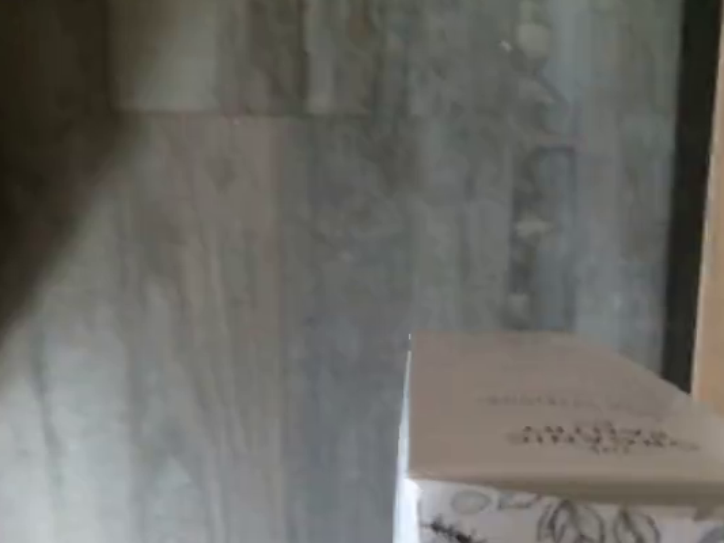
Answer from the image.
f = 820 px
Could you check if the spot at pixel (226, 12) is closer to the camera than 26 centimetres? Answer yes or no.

No

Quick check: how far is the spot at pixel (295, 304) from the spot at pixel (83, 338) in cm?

Somewhere around 13.5 centimetres.

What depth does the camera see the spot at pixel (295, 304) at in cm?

That's 51.1 centimetres.

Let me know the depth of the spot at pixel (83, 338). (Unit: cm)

About 52.0 centimetres from the camera.

